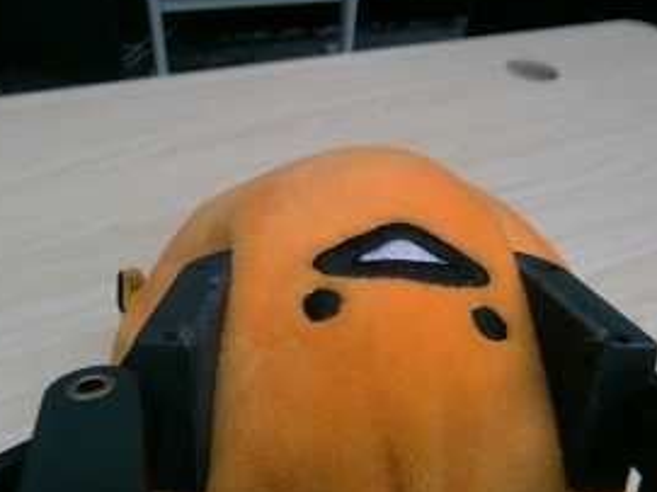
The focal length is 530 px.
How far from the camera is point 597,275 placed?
0.28m

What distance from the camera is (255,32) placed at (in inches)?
88.99

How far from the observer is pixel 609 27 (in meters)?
0.61

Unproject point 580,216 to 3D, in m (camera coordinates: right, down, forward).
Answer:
(0.152, -0.017, 0.318)

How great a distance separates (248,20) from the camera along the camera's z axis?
7.238 ft

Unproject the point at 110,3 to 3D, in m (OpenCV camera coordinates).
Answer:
(-0.592, -0.657, 1.423)

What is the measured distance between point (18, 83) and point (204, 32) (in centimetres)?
81.2

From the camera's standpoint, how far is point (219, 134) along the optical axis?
36.4 cm

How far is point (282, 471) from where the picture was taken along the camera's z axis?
0.07m

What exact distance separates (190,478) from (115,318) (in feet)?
0.58

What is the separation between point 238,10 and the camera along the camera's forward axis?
7.101 ft

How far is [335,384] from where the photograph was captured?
76mm

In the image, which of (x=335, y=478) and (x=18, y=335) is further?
(x=18, y=335)

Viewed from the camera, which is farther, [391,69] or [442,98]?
[391,69]

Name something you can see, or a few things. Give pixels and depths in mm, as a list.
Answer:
- plush [391, 364]: 78 mm

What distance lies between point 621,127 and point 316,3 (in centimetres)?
207.6

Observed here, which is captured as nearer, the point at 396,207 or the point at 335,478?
the point at 335,478

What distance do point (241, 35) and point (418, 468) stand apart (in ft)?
7.85
